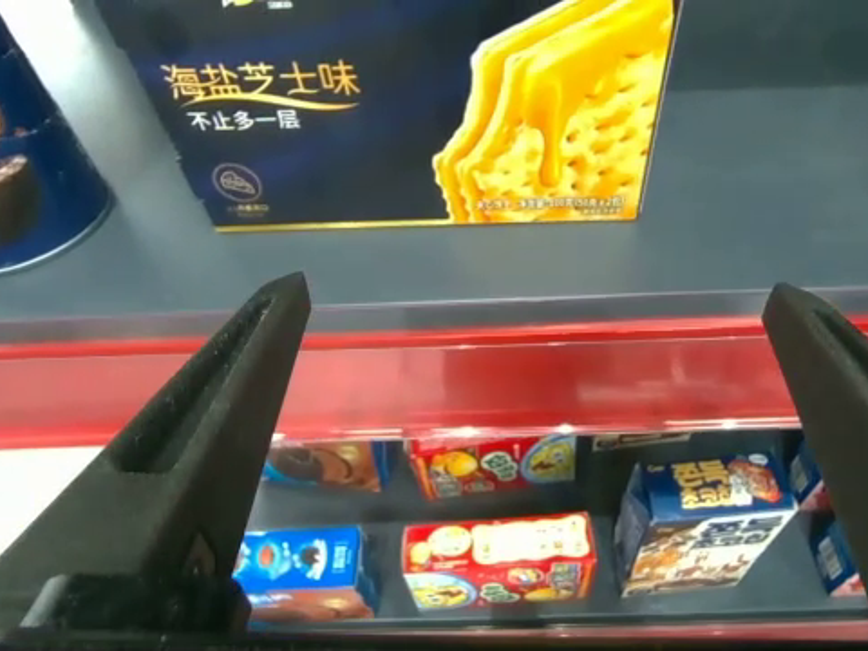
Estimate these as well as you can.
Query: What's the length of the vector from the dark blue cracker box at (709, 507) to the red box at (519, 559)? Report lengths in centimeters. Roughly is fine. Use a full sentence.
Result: The Euclidean distance from the dark blue cracker box at (709, 507) to the red box at (519, 559) measures 15cm.
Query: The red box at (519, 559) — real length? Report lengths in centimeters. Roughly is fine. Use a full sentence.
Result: The real-world length of the red box at (519, 559) comes to approximately 15cm.
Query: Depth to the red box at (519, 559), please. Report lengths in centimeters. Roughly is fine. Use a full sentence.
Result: From where the picture was taken, the red box at (519, 559) is about 45cm away.
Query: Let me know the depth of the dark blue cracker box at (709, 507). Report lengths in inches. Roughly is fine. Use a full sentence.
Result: Along the camera's viewing axis, the dark blue cracker box at (709, 507) is 16in out.
